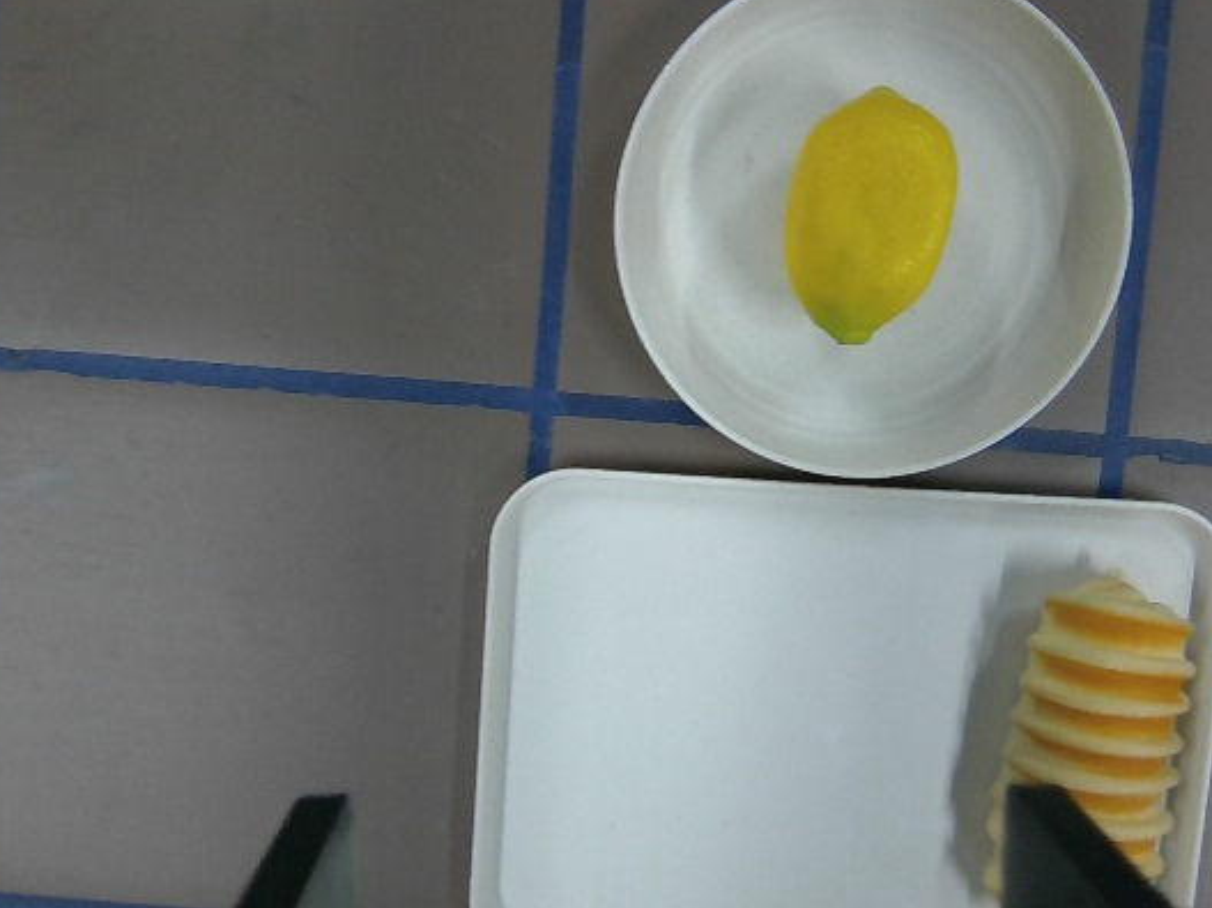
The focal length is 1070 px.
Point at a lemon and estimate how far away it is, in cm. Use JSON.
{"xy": [872, 198], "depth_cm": 37.6}
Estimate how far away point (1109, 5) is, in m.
0.428
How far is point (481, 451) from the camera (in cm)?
44.9
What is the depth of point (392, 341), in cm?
44.5
